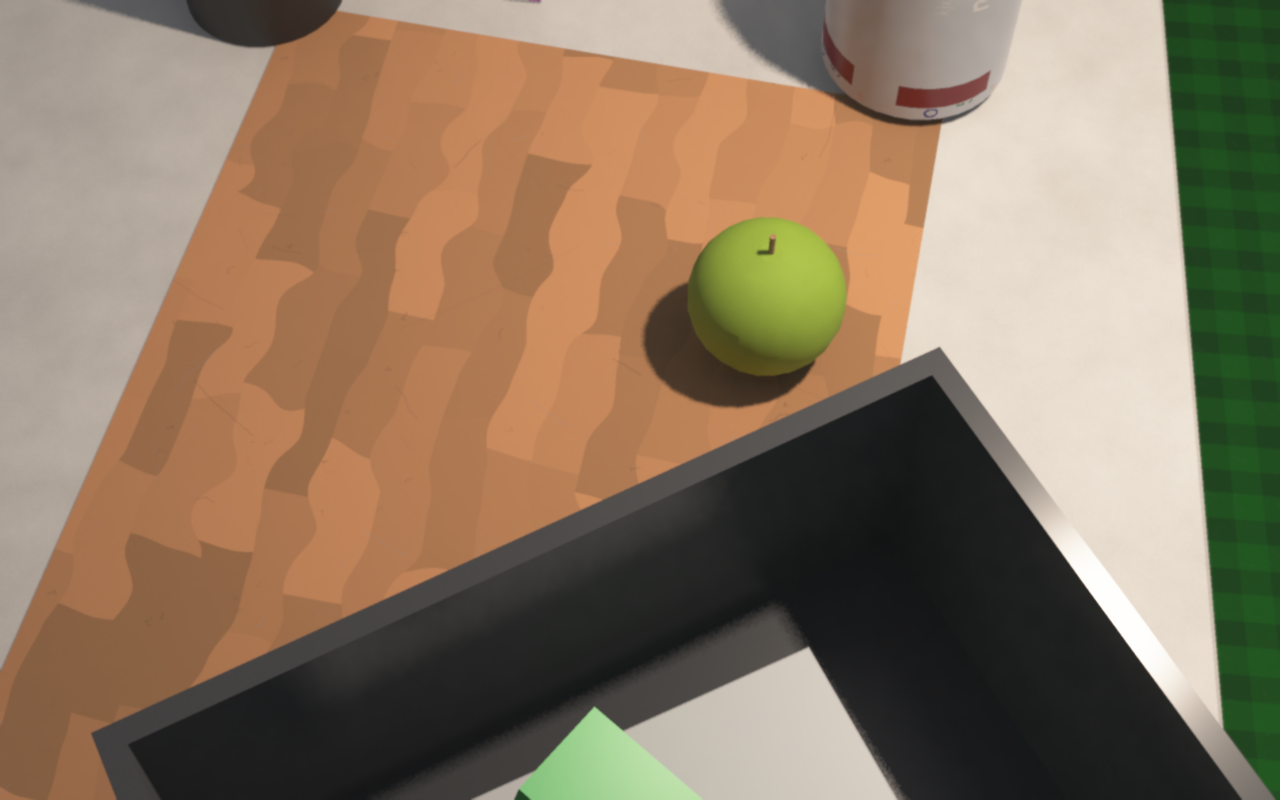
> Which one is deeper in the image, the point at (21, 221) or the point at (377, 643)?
point at (21, 221)
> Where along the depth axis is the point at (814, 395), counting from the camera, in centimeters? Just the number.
75.3
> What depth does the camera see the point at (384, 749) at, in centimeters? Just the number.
63.7
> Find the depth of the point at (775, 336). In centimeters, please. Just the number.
71.7
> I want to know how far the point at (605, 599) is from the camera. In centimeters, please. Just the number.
62.9
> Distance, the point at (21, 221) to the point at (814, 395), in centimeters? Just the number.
35.4
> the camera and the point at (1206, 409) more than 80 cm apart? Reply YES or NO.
YES
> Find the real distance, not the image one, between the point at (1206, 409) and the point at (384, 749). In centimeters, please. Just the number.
117.1
